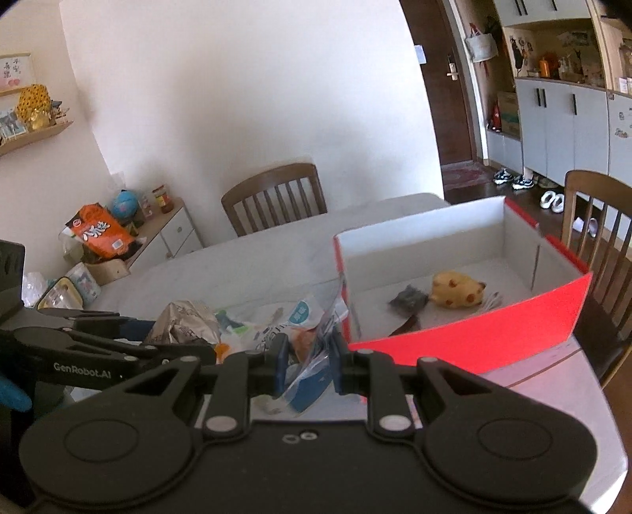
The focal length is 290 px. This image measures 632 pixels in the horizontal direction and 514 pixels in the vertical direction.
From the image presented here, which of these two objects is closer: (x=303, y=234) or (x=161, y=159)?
(x=303, y=234)

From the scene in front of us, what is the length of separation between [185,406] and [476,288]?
0.344 metres

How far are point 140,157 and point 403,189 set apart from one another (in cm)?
125.6

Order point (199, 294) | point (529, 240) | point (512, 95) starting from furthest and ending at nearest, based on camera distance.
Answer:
point (512, 95) → point (199, 294) → point (529, 240)

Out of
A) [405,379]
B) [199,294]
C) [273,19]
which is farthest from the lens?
[273,19]

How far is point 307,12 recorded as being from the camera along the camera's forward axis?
2.744 ft

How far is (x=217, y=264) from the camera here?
0.678 m

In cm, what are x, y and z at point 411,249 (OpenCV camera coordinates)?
(14.6, -1.2, 39.3)

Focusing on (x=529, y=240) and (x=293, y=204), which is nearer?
(x=529, y=240)

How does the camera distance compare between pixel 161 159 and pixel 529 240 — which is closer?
pixel 529 240

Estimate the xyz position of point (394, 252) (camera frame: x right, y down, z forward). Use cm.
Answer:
(12.1, -0.8, 39.6)

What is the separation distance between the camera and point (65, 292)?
0.536 metres

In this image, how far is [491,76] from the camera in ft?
5.960

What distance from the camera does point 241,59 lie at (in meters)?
0.943

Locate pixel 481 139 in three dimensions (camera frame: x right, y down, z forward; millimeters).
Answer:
(1667, -1148, 2237)

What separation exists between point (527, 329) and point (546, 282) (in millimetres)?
96

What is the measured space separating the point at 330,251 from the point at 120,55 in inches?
52.12

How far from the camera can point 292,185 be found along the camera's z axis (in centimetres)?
123.9

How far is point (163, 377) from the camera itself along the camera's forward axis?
0.072m

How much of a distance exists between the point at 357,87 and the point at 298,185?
0.503 metres

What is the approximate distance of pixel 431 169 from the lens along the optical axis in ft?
3.961

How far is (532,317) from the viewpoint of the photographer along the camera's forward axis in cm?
20.3

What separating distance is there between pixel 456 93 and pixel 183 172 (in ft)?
8.297
